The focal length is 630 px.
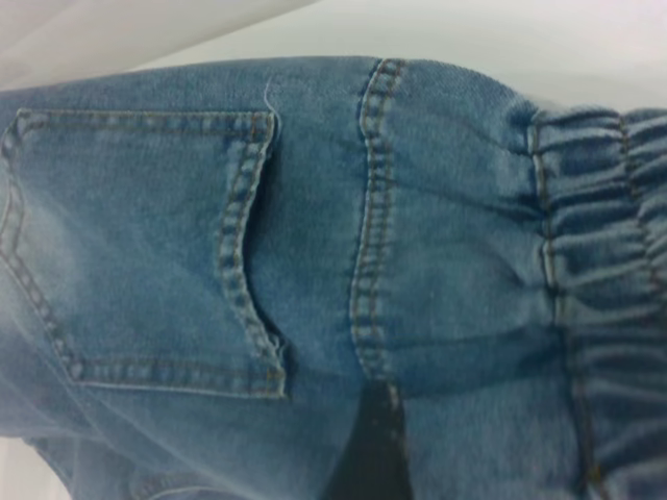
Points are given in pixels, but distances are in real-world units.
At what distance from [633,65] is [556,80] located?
0.029 metres

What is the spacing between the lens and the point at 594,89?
9.33 inches

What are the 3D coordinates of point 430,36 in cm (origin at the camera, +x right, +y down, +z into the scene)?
(4.8, -10.3, 30.0)

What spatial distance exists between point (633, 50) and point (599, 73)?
0.013 m

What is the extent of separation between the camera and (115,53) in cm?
58.1

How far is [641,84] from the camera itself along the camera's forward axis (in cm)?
22.5

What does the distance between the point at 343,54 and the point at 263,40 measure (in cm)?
7.6

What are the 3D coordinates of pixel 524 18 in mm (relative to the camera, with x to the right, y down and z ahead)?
(82, -99, 266)

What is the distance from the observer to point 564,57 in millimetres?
249

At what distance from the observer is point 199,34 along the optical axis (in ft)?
1.524

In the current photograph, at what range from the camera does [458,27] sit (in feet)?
0.950

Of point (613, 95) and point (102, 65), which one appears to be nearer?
point (613, 95)

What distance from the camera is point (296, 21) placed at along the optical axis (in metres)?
0.374

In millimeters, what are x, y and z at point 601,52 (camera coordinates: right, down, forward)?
(102, -76, 238)

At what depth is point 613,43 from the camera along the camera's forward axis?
0.772 feet

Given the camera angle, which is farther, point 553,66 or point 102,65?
point 102,65

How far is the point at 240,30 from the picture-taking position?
0.414 m

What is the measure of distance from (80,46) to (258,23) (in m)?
0.279

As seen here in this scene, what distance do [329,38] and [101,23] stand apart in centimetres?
28.7

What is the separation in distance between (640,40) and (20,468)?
0.522m
